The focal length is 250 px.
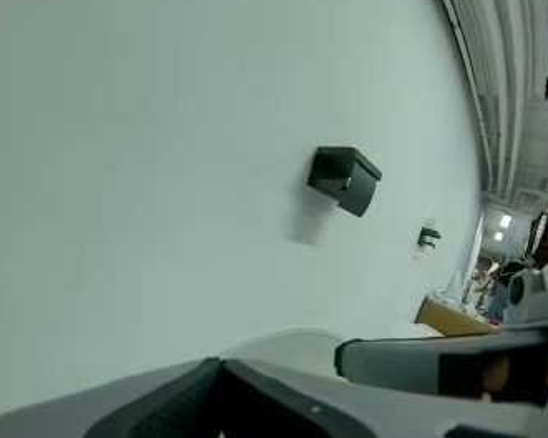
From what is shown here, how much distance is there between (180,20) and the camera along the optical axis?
34.6cm

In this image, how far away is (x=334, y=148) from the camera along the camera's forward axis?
23.71 inches

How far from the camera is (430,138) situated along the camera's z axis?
51.31 inches

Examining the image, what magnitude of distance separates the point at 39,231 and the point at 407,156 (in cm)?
127.0

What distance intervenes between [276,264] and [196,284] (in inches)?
8.54

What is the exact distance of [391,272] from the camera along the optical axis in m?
1.228

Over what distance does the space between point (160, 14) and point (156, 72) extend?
104 mm

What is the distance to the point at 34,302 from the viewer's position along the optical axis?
0.859 feet

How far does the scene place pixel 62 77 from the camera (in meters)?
0.248

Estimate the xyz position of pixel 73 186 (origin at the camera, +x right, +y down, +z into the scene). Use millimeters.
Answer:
(-283, -53, 289)

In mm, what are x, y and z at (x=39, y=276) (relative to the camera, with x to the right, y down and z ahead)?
(-345, 81, 266)

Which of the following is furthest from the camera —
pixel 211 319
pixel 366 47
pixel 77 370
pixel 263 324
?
pixel 366 47

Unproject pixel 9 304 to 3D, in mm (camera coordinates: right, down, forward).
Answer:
(-390, 124, 234)

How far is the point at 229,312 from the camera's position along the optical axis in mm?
544

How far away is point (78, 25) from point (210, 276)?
0.491m

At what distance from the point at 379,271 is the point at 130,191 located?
3.492 ft

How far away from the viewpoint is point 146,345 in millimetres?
411

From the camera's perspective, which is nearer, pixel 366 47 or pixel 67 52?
pixel 67 52

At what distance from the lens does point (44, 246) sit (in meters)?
0.268

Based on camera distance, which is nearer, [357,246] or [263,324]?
[263,324]

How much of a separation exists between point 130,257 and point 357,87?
763mm

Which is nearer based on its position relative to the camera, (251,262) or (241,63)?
(241,63)

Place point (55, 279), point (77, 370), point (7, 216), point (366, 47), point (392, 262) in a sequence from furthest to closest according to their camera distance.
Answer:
point (392, 262), point (366, 47), point (77, 370), point (55, 279), point (7, 216)
